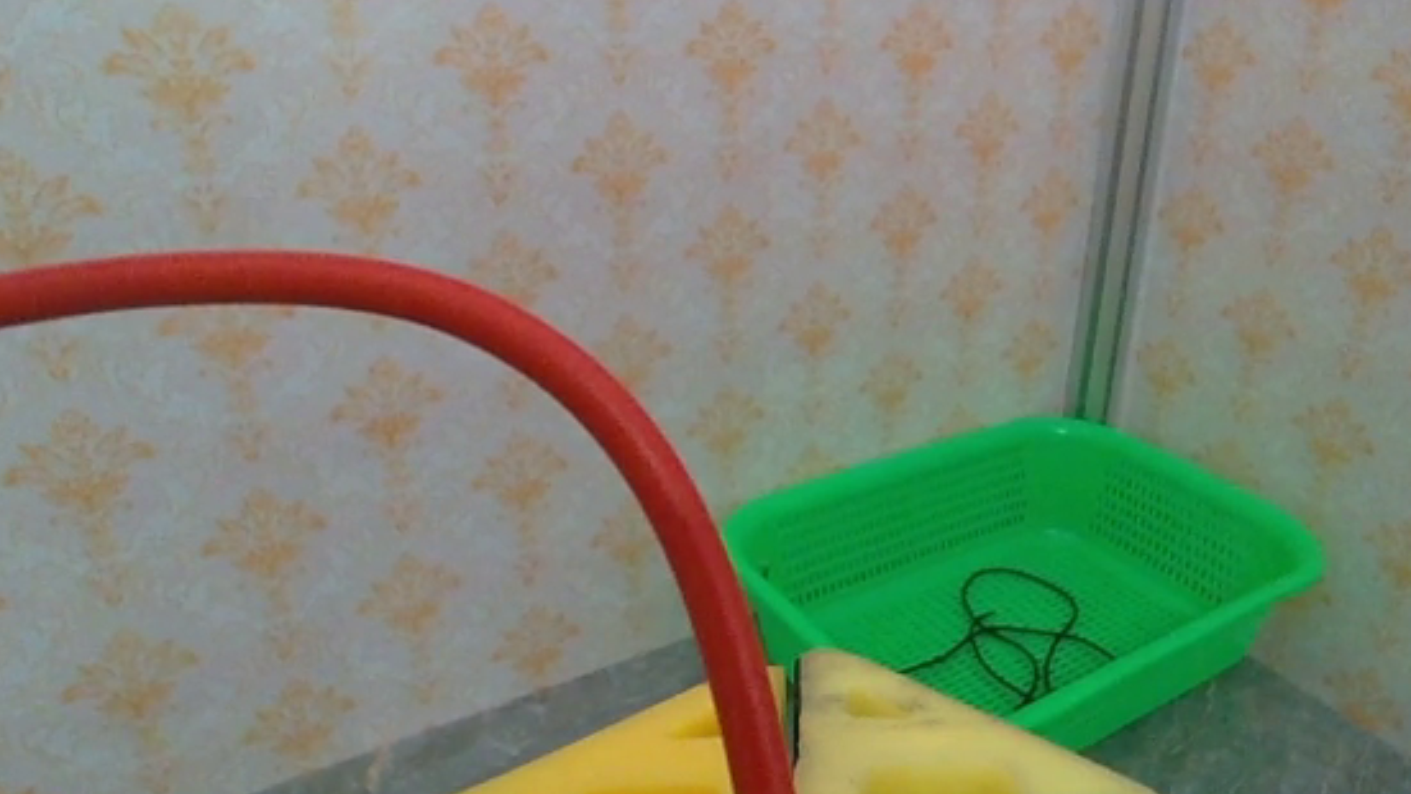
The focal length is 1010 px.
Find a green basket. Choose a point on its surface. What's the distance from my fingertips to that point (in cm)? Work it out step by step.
Where the fingertips would meet: at (809, 710), depth ≈ 9.4 cm
Green basket: at (1176, 564), depth ≈ 77.6 cm
Ahead = object depth - fingertip depth = 77.6 - 9.4 = 68.2 cm
Right of the fingertips ≈ 29.2 cm
Down from the fingertips ≈ 14.1 cm
Total distance = √(ahead² + right² + down²) = √(68.2² + 29.2² + 14.1²) = 75.5 cm
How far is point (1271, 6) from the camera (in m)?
0.69
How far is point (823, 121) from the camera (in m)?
0.65
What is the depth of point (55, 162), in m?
0.44
